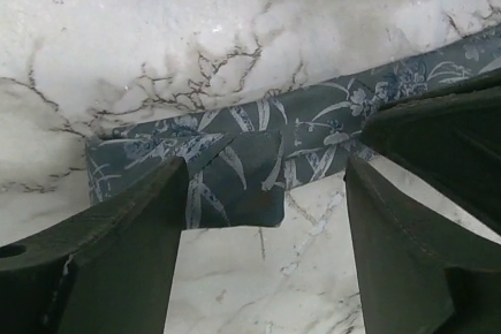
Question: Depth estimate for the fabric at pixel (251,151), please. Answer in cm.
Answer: Approx. 16.5 cm.

